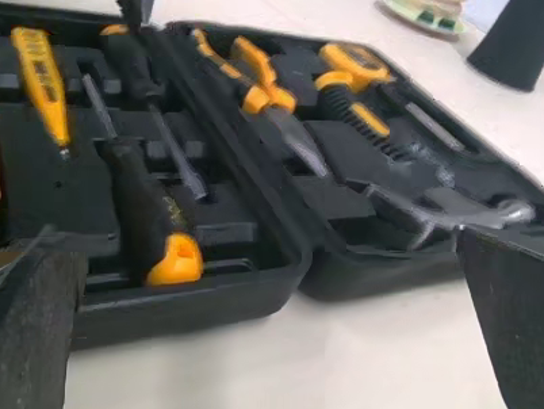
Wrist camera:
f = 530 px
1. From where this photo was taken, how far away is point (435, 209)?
28.9 cm from the camera.
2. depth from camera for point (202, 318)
It's roughly 19.8 cm from the lens.
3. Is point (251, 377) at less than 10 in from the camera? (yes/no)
yes
